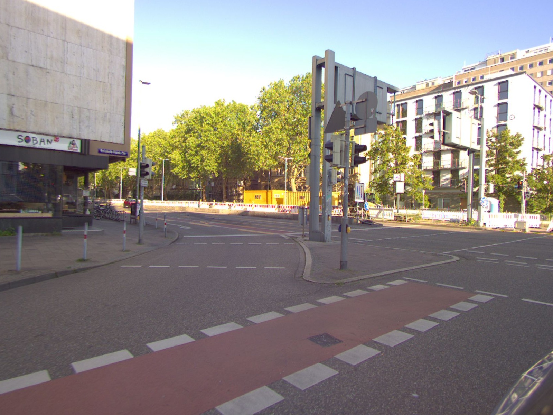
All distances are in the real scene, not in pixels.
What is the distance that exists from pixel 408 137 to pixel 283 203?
1959cm

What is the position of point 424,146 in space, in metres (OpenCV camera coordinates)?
(22.91, -9.11, 54.41)

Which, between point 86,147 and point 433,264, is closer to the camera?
point 433,264

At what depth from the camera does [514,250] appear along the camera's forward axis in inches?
460

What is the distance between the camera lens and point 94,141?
521 inches

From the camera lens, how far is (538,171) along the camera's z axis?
1687 inches

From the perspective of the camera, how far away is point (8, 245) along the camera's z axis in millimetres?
9655

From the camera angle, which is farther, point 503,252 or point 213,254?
point 503,252

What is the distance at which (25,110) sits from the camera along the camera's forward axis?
38.3 feet

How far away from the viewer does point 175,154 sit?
2752 inches

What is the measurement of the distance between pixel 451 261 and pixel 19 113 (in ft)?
48.0

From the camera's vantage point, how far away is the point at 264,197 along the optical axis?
138 feet

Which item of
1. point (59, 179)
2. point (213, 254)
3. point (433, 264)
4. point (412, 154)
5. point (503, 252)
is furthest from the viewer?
point (412, 154)

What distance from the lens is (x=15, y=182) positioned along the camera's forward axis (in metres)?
11.6

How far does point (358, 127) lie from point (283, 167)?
6175cm

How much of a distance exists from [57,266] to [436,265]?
8957 mm

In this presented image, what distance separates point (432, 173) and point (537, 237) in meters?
39.5

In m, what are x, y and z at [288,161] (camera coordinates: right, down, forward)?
(1.92, -7.11, 55.61)

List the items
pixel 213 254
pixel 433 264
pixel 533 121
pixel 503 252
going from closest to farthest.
pixel 433 264 < pixel 213 254 < pixel 503 252 < pixel 533 121

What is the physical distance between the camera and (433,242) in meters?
13.7

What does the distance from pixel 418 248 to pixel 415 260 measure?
2.86 metres

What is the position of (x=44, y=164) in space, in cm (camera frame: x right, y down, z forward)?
(-859, -153, 1224)

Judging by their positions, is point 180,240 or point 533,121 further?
point 533,121
